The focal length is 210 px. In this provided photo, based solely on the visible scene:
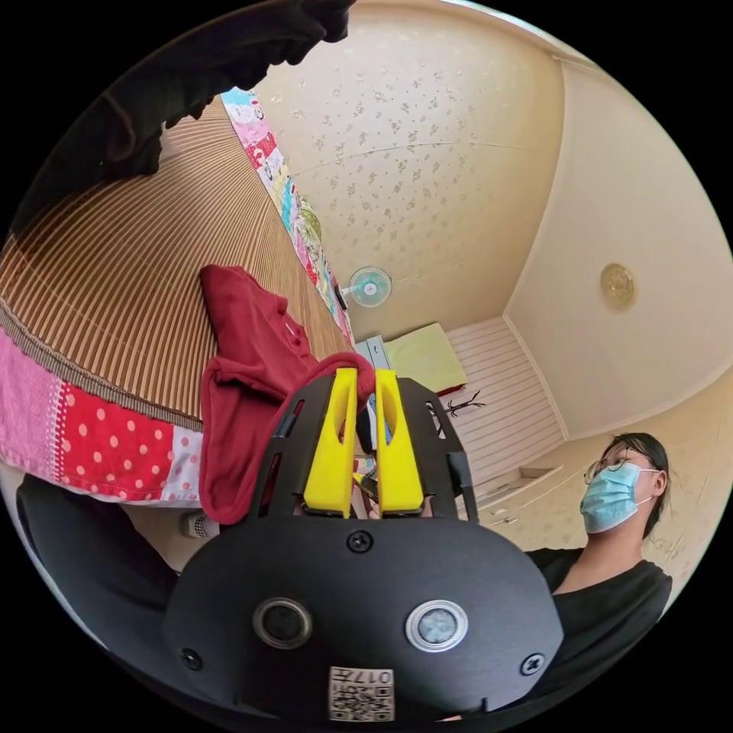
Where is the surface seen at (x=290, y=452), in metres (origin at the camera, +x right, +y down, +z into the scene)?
(-0.029, 0.029, 0.073)

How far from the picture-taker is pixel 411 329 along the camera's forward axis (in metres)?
2.57

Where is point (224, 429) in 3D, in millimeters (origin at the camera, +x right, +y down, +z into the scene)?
(-141, 54, 177)

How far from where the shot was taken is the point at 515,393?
2244mm

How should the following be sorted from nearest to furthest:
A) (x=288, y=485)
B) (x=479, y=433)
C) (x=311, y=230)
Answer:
(x=288, y=485)
(x=311, y=230)
(x=479, y=433)

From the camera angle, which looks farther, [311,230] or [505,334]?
[505,334]

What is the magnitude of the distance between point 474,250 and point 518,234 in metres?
0.50

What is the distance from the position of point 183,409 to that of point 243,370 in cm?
7.2

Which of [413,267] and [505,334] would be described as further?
[505,334]

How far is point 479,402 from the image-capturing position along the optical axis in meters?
2.30

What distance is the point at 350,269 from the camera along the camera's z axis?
1643mm

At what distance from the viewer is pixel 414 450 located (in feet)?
0.25

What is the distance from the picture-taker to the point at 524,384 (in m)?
2.26

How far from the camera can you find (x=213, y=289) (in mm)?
204

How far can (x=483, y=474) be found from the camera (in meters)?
2.03

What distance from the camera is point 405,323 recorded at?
244.5 cm

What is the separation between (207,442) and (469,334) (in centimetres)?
293.7

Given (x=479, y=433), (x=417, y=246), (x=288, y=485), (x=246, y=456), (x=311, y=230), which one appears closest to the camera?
(x=288, y=485)

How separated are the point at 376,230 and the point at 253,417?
1.61 m

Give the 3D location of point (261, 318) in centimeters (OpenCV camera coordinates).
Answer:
(-14.6, -7.4, 26.3)

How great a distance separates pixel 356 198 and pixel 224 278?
4.531 feet

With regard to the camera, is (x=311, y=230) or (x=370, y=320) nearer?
(x=311, y=230)

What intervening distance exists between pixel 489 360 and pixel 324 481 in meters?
2.85
